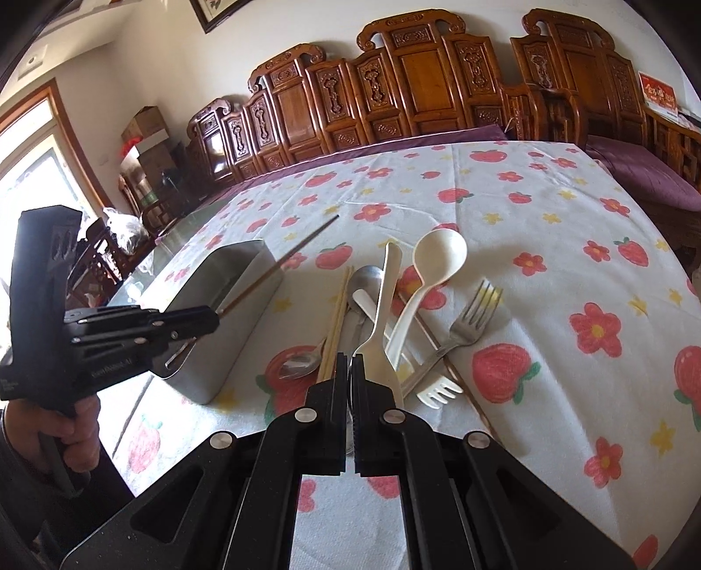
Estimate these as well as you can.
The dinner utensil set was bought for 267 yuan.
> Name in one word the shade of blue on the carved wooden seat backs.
Brown
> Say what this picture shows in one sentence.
A black gripper reaches over a patterned tablecloth with spoons, forks and chopsticks lying beside a grey metal container.
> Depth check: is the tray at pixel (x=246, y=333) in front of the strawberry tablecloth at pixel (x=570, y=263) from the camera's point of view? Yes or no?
No.
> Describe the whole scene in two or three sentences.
A table covered with a white cloth printed with strawberries, flowers and stars holds a pile of utensils and a grey metal container. Black gripper fingers reach in from the bottom, and a hand on the left holds another black gripper with a thin stick in it. Carved wooden seats with purple cushions stand behind the table, and there is a bright window or door on the left.
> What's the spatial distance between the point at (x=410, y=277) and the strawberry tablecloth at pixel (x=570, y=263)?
Approx. 173mm.
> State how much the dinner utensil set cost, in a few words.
267 yuan
